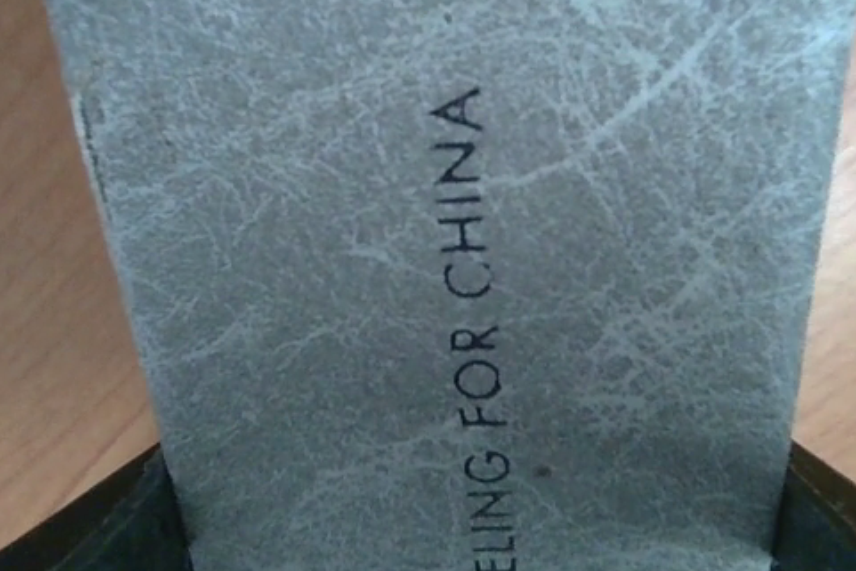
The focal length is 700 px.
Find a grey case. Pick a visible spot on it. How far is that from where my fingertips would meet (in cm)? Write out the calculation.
Where the fingertips would meet: at (477, 467), depth ≈ 9.5 cm
Grey case: at (456, 75), depth ≈ 5.7 cm
Ahead = object depth − fingertip depth = 5.7 − 9.5 = -3.8 cm
Right of the fingertips ≈ -0.2 cm
Down from the fingertips ≈ -4.6 cm
Straight-line distance = √(ahead² + right² + down²) = √((-3.8)² + (-0.2)² + (-4.6)²) = 6.0 cm
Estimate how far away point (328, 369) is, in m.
0.067
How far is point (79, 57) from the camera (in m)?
0.057
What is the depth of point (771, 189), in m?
0.061
